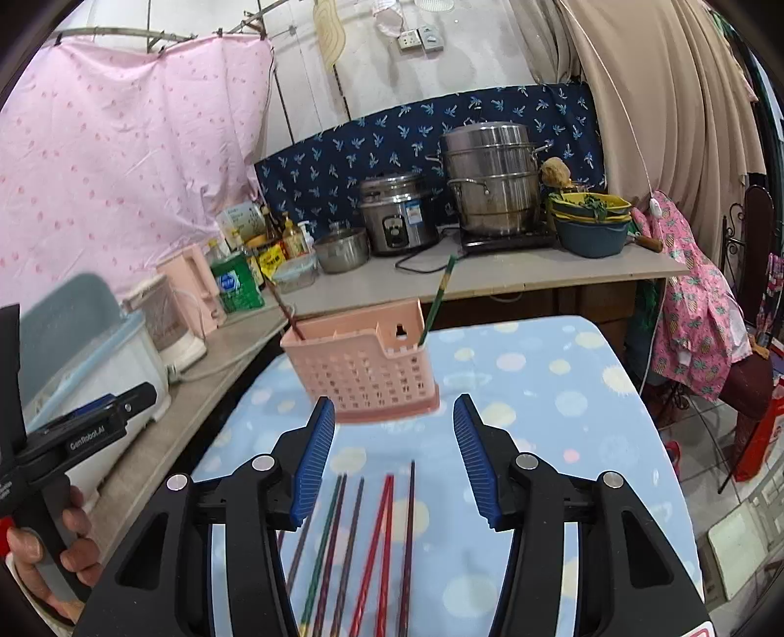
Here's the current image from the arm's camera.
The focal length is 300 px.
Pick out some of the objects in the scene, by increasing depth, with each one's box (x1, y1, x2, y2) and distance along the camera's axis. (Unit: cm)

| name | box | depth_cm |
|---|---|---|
| pink plastic basket | [281, 299, 440, 423] | 37.6 |
| yellow plastic basket | [547, 193, 632, 220] | 62.6 |
| blue plastic basin | [553, 216, 628, 258] | 62.7 |
| silver cooking pot | [442, 122, 550, 236] | 68.5 |
| green detergent bottle | [210, 252, 264, 313] | 80.3 |
| silver rice cooker | [359, 172, 438, 256] | 88.4 |
| clear plastic container | [272, 253, 318, 294] | 89.7 |
| silver cooking pot | [314, 222, 369, 274] | 93.5 |

